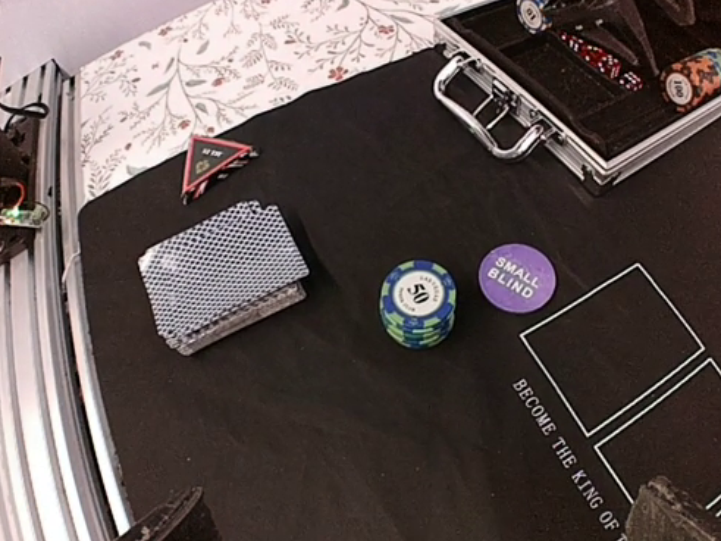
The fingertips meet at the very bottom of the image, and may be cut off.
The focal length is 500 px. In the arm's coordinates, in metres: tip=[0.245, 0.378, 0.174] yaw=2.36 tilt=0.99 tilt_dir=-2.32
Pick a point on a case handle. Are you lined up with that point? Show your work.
Case handle: at (520, 150)
Where the gripper would land if lowered vertically: (439, 529)
Gap right in the image ≈ 0.064 m
Gap up in the image ≈ 0.234 m
Image right, in the arm's axes = (cos(yaw), sin(yaw)) = (cos(2.36), sin(2.36)) = (-0.710, 0.704)
Image up, in the arm's axes = (-sin(yaw), cos(yaw)) = (-0.704, -0.710)
Move = gap right × image right + gap up × image up = 0.064 × (-0.710, 0.704) + 0.234 × (-0.704, -0.710) = (-0.210, -0.121) m
Goal = tip + move = (0.245, 0.378) + (-0.210, -0.121) = (0.035, 0.257) m
Distance to move = √((-0.210)² + (-0.121)²) = 0.242 m
Lined up (within 0.02 m)? 0.242 ≥ 0.02, so no
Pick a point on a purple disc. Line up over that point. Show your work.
Purple disc: at (517, 275)
Where the gripper would land if lowered vertically: (439, 529)
Gap right in the image ≈ 0.051 m
Gap up in the image ≈ 0.144 m
Image right, in the arm's axes = (cos(yaw), sin(yaw)) = (cos(2.36), sin(2.36)) = (-0.710, 0.704)
Image up, in the arm's axes = (-sin(yaw), cos(yaw)) = (-0.704, -0.710)
Move = gap right × image right + gap up × image up = 0.051 × (-0.710, 0.704) + 0.144 × (-0.704, -0.710) = (-0.138, -0.066) m
Goal = tip + move = (0.245, 0.378) + (-0.138, -0.066) = (0.107, 0.312) m
Distance to move = √((-0.138)² + (-0.066)²) = 0.153 m
Lined up already (within 0.02 m)? 0.153 ≥ 0.02, so no
